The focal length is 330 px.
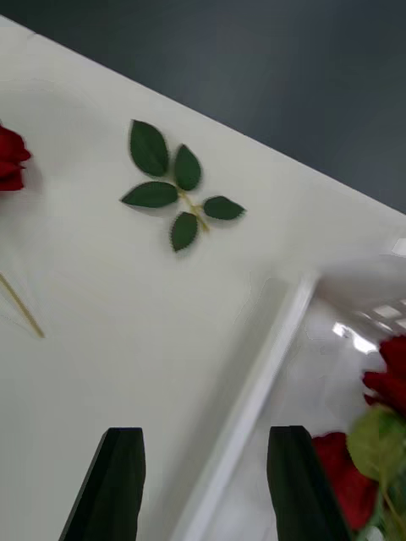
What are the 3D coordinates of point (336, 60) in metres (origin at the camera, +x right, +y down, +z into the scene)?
(0.176, -0.270, 0.420)

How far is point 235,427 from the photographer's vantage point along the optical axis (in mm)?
274

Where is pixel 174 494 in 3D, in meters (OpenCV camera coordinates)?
(-0.021, 0.199, 0.293)

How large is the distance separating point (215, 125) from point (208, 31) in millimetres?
145

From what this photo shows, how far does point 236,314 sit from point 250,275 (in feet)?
0.143

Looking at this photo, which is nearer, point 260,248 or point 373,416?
point 373,416

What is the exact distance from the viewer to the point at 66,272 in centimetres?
32.6

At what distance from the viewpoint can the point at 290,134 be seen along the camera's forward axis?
1.275ft

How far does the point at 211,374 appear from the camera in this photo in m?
0.317

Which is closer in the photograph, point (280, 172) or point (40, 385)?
point (40, 385)

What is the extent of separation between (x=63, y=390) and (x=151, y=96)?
0.324 metres

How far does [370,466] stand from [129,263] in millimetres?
264

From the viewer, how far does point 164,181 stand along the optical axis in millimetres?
353

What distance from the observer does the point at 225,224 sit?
35.0 centimetres

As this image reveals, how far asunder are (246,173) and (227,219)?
0.061m

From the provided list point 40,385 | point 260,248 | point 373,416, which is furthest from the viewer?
point 260,248

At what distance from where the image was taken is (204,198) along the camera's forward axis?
1.160ft

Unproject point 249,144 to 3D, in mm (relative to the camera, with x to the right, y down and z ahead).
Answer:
(58, -144, 373)

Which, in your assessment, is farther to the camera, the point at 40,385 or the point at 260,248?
the point at 260,248

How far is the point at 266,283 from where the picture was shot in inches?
13.40

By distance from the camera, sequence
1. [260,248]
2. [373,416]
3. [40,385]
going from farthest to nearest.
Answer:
1. [260,248]
2. [40,385]
3. [373,416]

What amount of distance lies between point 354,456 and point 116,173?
33.5 cm

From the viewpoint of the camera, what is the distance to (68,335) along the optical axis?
1.030ft
